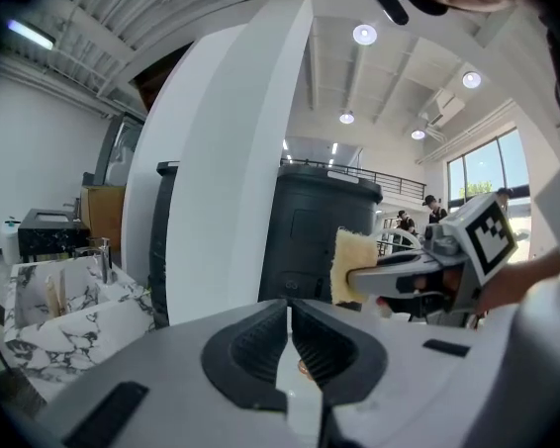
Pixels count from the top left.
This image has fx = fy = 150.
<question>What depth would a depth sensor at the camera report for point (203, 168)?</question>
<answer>33 centimetres</answer>
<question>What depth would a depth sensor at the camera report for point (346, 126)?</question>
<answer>490 centimetres</answer>
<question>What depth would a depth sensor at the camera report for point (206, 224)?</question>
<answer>32 centimetres</answer>
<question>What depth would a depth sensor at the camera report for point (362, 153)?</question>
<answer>494 centimetres</answer>
